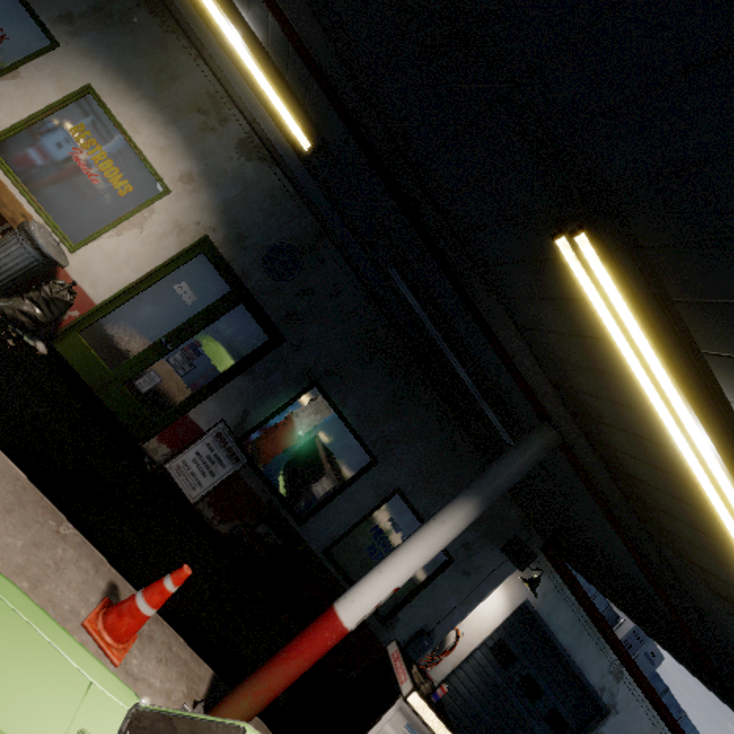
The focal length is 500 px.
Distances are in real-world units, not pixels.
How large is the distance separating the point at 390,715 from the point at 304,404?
14.7 feet

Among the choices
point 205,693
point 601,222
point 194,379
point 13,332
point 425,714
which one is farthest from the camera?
point 194,379

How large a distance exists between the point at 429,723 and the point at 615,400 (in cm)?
317

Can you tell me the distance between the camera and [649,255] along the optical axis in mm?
2323

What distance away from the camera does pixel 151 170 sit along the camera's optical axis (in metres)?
7.22

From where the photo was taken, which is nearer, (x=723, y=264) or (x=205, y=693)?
(x=723, y=264)

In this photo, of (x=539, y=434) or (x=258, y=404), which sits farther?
(x=258, y=404)

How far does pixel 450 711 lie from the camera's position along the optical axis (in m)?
10.7

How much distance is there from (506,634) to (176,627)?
7572mm

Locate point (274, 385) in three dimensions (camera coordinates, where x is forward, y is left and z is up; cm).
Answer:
(801, 140, -25)

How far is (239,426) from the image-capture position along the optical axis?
8.00m

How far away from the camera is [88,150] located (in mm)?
7079

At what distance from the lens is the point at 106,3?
6776 mm

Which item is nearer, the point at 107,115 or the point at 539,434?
the point at 539,434

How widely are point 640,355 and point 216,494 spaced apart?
6.82 meters

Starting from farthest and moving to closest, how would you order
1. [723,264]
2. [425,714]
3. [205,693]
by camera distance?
[205,693], [425,714], [723,264]

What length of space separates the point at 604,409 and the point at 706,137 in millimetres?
2710

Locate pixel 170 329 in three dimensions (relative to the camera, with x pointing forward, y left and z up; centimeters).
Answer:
(769, 286, 60)

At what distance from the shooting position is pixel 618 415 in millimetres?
3843

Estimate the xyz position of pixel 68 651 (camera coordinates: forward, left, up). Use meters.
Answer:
(2.68, 1.39, -1.32)

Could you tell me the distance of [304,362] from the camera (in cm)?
804

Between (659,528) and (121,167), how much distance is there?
799 cm

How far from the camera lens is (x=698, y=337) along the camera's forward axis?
242 cm
